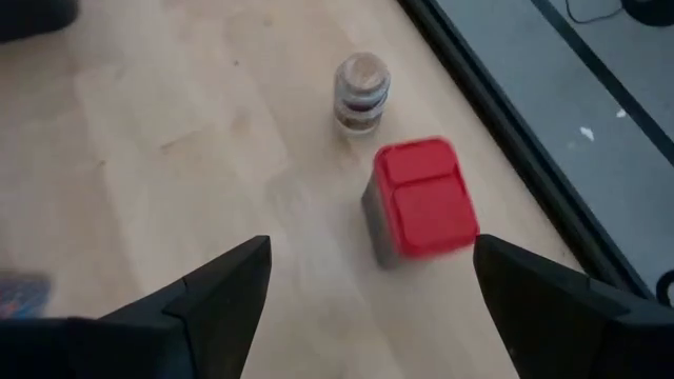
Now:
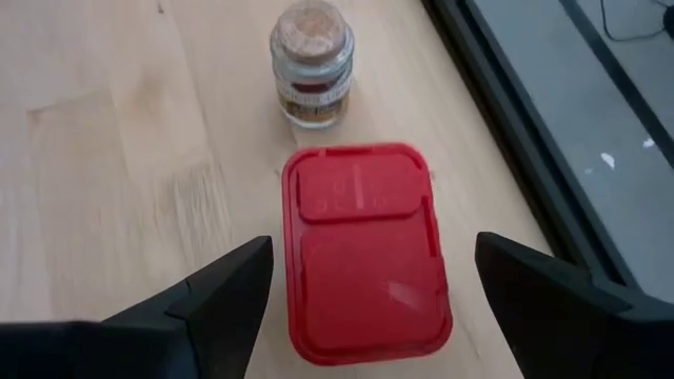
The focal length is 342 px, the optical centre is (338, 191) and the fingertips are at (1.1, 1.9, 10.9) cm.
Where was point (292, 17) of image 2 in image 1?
[350, 65]
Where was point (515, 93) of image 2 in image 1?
[491, 87]
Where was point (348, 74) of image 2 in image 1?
[385, 97]
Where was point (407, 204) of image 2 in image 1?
[447, 169]
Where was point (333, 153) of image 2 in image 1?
[398, 147]
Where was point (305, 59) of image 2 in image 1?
[362, 91]
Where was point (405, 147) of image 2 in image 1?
[441, 138]
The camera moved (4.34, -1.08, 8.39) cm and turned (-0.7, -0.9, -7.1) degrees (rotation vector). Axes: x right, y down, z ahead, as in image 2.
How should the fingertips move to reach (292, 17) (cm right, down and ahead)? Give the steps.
In image 1: (350, 65)
Lens distortion: small
Corrected for the turn = (350, 65) rotated by (0.7, 0.9, 7.1) degrees = (371, 63)
Disparity in x = 371 − 292 = 79 px
Pixels from centre = 371 − 338 = 33 px
Depth = (focal length × move right − pixels from centre × move ahead) ÷ disparity = (342 × 4.34 − 33 × 8.39) ÷ 79 = (1484.28 − 276.87) ÷ 79 = 1207.41 ÷ 79 = 15.3 cm
Right of the camera = (x − centre x) × depth ÷ focal length = (292 − 338) × 15.3 ÷ 342 = -2.1 cm
Down from the camera = (y − centre y) × depth ÷ focal length = (17 − 191) × 15.3 ÷ 342 = -7.8 cm
Offset = (right, down, depth) − fingertips = (-2.1, -7.8, 15.3) − (1.1, 1.9, 10.9) = (-3.2, -9.7, 4.4) cm
Would closing now pinch that exact spot? no
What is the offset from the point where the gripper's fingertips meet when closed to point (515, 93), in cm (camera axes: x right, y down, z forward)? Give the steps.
In image 1: (491, 87)
Lens distortion: small
Corrected for the turn = (491, 87) rotated by (0.7, 0.9, 7.1) degrees = (510, 102)
Disparity in y = 102 − 93 = 9 px, too small to triangulate
Estimated depth ≈ 19.4 cm
Right of the camera ≈ 10.2 cm
Down from the camera ≈ -5.6 cm
Offset = (right, down, depth) − fingertips = (10.2, -5.6, 19.4) − (1.1, 1.9, 10.9) = (9.1, -7.5, 8.5) cm
Would closing now pinch that exact spot? no
